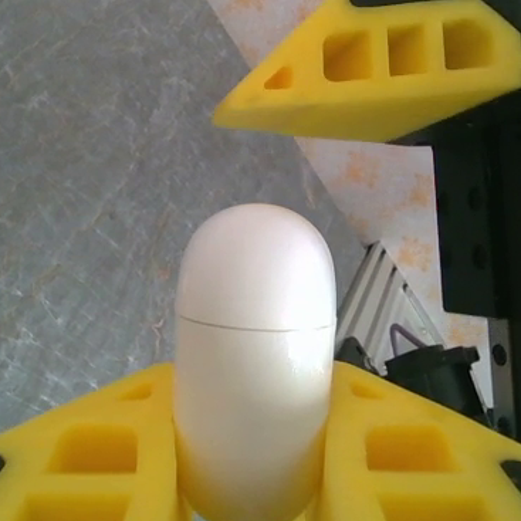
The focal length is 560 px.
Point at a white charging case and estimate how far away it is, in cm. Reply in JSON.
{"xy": [256, 358], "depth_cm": 6.4}
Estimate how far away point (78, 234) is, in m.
0.39
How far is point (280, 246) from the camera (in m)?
0.07
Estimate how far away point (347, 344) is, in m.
0.60
